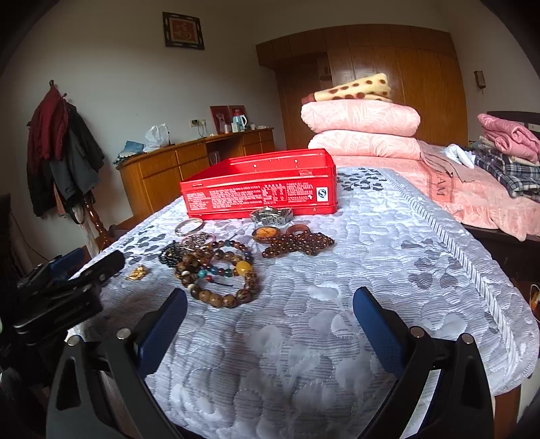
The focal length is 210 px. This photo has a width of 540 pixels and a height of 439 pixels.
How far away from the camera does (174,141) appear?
204.2 cm

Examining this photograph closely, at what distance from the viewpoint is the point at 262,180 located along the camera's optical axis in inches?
11.05

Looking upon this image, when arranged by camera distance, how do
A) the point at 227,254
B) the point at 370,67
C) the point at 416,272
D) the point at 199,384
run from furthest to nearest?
the point at 370,67
the point at 227,254
the point at 416,272
the point at 199,384

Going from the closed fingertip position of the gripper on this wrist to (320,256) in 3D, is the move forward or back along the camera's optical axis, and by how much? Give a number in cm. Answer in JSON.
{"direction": "forward", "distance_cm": 7.0}

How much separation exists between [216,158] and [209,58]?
5.674 ft

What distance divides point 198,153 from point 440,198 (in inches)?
76.72

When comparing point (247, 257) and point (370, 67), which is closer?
point (247, 257)

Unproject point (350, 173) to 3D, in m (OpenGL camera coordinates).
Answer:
(0.199, 0.140, -0.473)

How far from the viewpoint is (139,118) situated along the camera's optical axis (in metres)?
1.589

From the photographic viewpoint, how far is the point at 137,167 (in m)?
1.350

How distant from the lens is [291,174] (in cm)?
27.0

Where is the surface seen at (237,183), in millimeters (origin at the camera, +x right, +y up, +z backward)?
(-47, 66, -289)

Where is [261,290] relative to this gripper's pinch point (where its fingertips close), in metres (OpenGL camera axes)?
(-0.009, -0.014, -0.039)

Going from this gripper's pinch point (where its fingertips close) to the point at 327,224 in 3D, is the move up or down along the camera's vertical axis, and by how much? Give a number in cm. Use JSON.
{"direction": "up", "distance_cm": 4.4}

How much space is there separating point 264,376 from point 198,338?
5.5cm

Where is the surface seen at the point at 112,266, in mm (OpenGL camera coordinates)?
(-133, -31, -136)

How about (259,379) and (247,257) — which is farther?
(247,257)

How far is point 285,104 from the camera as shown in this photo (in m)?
3.779

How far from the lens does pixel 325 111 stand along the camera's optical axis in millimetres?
945

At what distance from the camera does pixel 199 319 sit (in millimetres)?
142

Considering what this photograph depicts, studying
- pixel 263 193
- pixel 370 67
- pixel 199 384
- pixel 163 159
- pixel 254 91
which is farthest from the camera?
pixel 254 91

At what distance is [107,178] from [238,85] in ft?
8.158

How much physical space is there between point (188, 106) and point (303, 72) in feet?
8.416

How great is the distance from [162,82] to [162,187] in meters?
1.371

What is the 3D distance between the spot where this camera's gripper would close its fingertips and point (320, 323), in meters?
0.042

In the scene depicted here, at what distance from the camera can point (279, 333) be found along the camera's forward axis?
0.402 feet
